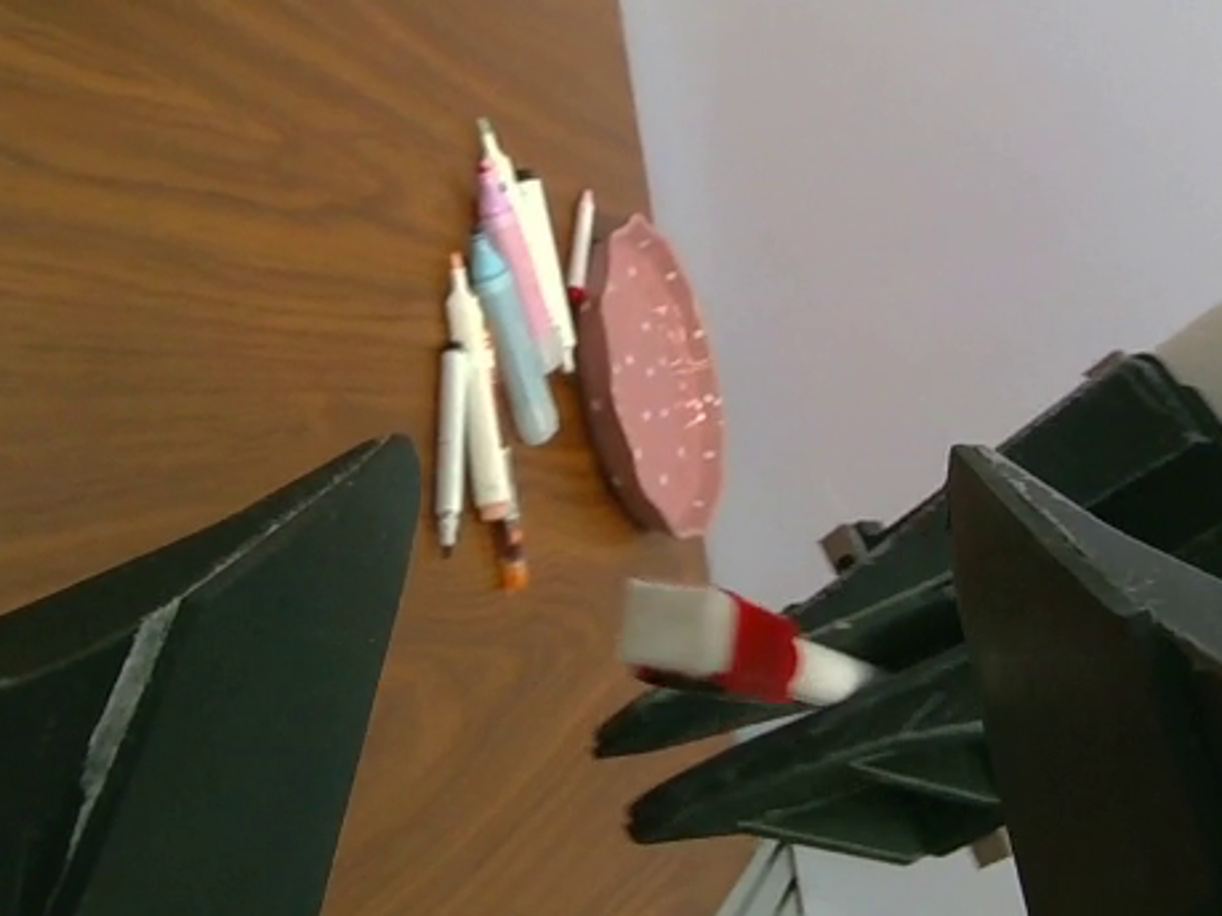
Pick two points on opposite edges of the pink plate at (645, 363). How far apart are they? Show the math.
Actual size ≈ 18.6 cm
Edges: (614, 232), (684, 536)
Size in pixels = sqrt((684 - 614)^2 + (536 - 232)^2) = 312 px
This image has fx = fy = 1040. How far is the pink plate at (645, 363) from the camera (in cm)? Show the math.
Distance = focal length * actual size / size in pixels = 1040 * 18.6 / 312 = 62.0 cm
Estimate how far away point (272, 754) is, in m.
0.106
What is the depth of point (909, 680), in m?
0.182
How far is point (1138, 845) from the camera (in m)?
0.086
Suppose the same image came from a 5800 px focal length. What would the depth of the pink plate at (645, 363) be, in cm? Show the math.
Distance = focal length * actual size / size in pixels = 5800 * 18.6 / 312 = 345.8 cm
